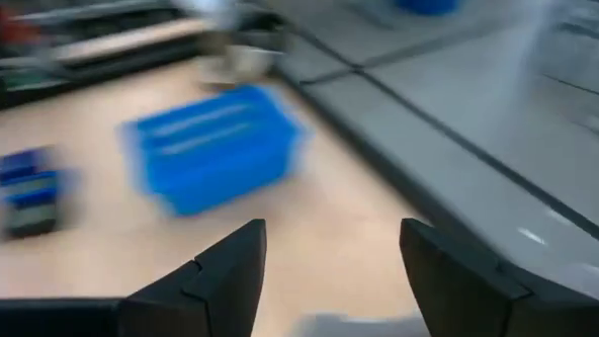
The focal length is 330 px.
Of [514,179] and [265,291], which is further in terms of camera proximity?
[514,179]

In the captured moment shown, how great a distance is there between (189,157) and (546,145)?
1.96 m

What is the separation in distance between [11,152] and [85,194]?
145 millimetres

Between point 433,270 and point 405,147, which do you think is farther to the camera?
point 405,147

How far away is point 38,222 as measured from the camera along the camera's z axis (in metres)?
0.30

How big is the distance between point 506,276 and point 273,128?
0.31 meters

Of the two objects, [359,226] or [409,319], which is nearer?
[409,319]

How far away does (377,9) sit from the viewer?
3.08 metres

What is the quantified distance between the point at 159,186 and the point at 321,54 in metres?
2.37

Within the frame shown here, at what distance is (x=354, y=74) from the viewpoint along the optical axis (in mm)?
2257

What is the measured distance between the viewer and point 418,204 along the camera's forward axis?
313mm

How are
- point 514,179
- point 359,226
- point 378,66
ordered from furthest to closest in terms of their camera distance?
point 378,66 → point 514,179 → point 359,226

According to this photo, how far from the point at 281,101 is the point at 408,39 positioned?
8.234ft

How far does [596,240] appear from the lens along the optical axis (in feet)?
4.26

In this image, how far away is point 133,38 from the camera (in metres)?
0.59

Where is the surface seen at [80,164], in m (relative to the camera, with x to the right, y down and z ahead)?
(-0.258, -0.005, 0.383)

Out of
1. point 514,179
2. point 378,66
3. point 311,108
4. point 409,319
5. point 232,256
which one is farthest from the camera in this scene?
point 378,66

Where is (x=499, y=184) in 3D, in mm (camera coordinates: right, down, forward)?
(930, 76, 1522)

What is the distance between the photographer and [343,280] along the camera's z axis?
26.5cm

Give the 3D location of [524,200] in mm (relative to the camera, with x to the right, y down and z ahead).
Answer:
(1005, 145, 1455)

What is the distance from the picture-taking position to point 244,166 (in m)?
0.30

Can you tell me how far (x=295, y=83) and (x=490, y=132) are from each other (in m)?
1.70

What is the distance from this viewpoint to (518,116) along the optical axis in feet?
6.19
